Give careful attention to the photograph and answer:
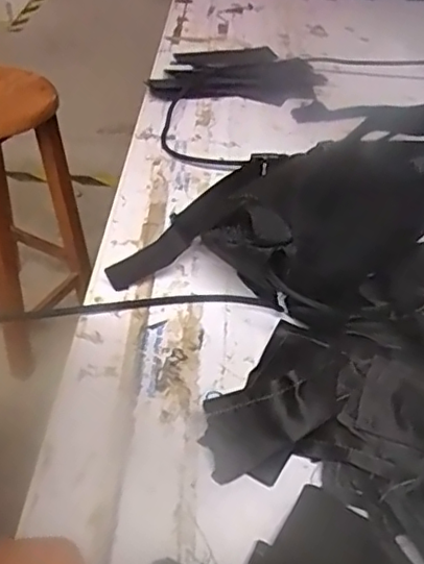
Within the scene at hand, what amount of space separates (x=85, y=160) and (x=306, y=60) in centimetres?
161.8

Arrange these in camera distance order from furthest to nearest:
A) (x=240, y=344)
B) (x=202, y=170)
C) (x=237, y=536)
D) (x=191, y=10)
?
(x=191, y=10)
(x=202, y=170)
(x=240, y=344)
(x=237, y=536)

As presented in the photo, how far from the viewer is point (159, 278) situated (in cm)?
51.1

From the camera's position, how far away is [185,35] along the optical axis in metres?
0.97

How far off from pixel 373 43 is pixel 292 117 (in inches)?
13.22

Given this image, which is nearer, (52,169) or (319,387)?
(319,387)

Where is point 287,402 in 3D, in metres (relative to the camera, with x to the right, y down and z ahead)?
(0.046, 0.074, 0.388)

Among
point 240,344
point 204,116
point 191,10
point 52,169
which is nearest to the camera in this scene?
point 240,344

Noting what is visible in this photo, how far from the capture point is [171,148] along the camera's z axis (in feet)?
2.24

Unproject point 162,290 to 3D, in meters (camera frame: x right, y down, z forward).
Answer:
(-0.040, 0.006, 0.503)

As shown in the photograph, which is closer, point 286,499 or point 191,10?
point 286,499

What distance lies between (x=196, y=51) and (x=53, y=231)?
126.7 cm

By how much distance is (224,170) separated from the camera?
2.105 ft

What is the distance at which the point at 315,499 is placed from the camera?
372 millimetres

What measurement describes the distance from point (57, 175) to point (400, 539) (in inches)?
41.15

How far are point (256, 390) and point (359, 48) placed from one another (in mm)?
773

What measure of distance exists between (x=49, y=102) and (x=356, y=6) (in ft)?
1.98

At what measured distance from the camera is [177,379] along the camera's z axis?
433mm

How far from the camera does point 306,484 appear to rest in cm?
37.8

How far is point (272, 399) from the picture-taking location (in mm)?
388

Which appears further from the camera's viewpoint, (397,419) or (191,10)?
(191,10)

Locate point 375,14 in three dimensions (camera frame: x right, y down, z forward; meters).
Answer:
(0.296, -0.485, 1.086)

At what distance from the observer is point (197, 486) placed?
373 millimetres
